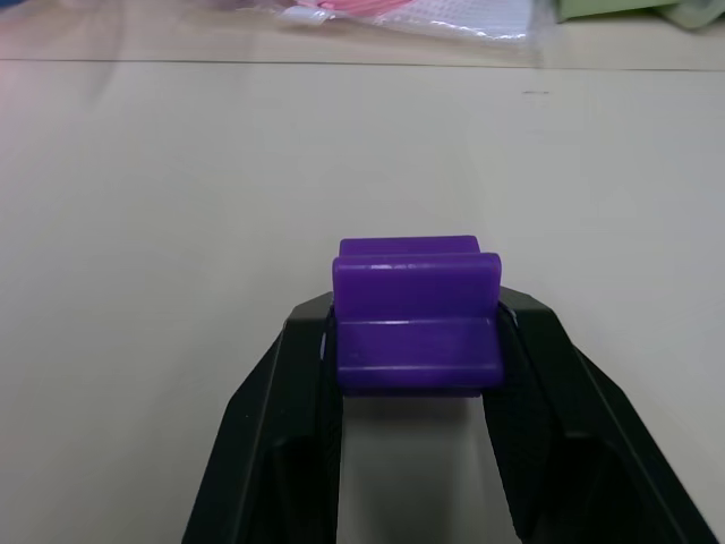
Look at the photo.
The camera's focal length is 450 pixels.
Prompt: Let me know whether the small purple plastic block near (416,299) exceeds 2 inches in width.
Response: No

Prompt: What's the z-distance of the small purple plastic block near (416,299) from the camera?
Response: About 8.0 centimeters

